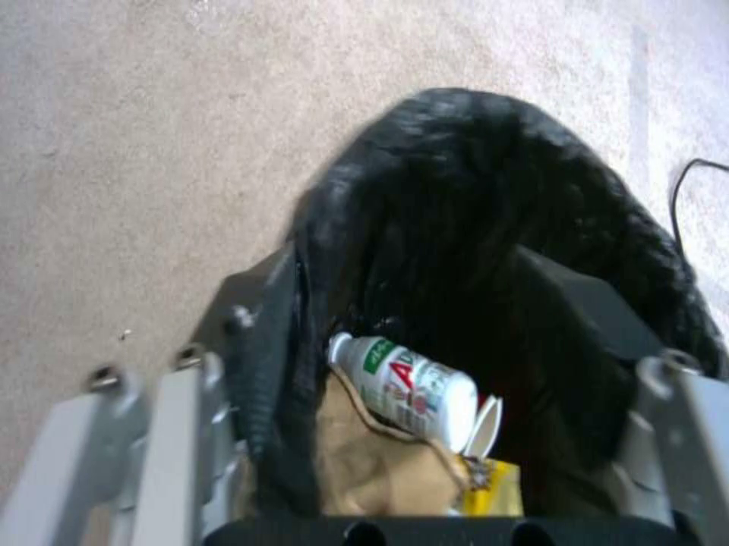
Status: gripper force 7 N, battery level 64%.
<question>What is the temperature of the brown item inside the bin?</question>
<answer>The temperature of the brown item cannot be determined from the photo.</answer>
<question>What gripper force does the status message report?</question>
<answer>7 N.</answer>
<question>Estimate, in the real 3D scene, the distance from the small white bottle at <411, 389> to the point at <29, 293>. Report lengths in cm. No need to be exact. Leave out the unit.</question>
<answer>36</answer>
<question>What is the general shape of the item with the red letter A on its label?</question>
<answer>It is roughly cylindrical.</answer>
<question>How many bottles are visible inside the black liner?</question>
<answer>One bottle.</answer>
